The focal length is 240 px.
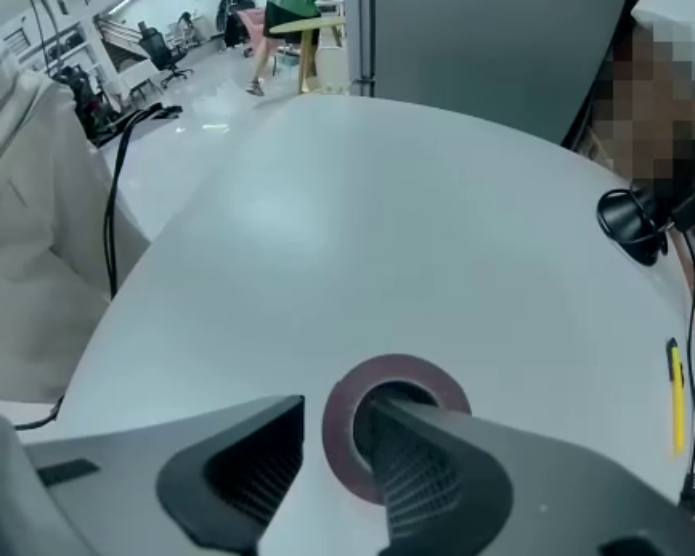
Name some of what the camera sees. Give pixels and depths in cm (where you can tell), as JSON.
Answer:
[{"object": "yellow pen", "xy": [676, 392]}, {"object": "white desk", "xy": [360, 232], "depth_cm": 18.6}, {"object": "dark maroon tape roll", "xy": [347, 433], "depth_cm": 9.8}]

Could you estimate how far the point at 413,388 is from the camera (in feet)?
0.343

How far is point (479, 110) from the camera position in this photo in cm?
49.7

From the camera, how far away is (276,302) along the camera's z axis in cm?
16.6

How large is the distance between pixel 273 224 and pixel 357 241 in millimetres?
75

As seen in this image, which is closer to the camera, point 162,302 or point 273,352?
point 273,352

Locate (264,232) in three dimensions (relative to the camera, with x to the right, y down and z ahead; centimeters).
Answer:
(-7.0, -3.9, 19.6)

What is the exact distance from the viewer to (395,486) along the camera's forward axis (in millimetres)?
78

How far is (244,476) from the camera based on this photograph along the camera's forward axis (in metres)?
0.056

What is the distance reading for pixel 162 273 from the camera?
0.634ft

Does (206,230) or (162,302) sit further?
(206,230)

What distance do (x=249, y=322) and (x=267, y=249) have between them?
0.196 feet

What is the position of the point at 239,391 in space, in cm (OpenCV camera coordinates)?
(-7.0, 7.4, 14.1)

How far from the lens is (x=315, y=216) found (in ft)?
0.646

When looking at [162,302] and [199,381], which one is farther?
[162,302]

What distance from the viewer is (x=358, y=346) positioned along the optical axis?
145 millimetres

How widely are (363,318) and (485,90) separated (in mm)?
637

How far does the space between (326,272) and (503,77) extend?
0.627 m
